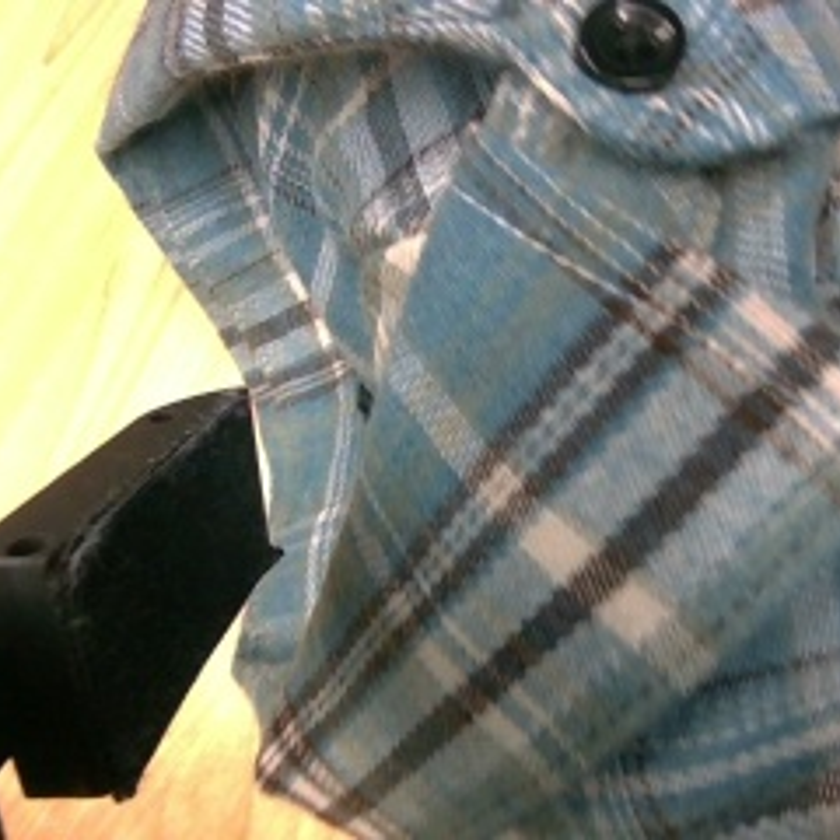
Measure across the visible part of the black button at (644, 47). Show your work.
True span ≈ 1.1 cm
Edge pixels: (575, 47), (684, 47)
Apparent span = 684 - 575 = 109 px
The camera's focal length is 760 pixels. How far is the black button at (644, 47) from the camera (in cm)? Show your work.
Depth = focal length * true span / apparent span = 760 * 1.1 / 109 = 7.7 cm
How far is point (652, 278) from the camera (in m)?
0.066
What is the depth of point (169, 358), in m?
0.204
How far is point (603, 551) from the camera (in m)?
0.072
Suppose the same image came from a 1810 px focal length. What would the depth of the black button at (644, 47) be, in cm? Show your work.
Depth = focal length * true span / apparent span = 1810 * 1.1 / 109 = 18.3 cm
